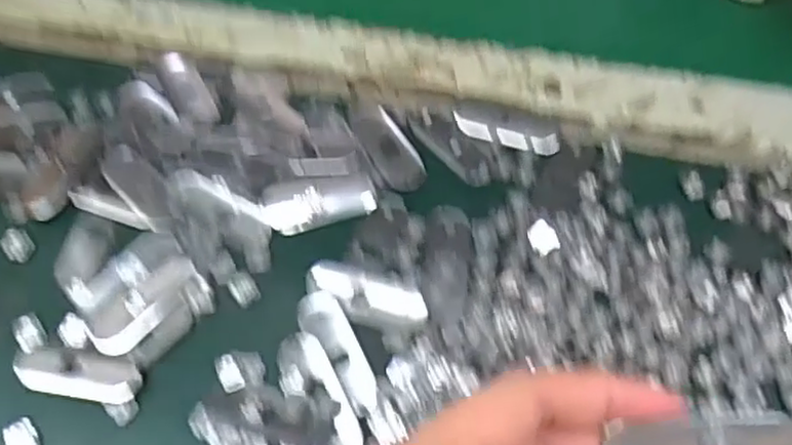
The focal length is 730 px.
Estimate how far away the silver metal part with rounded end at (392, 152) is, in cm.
34.2
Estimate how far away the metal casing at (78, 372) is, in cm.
29.0
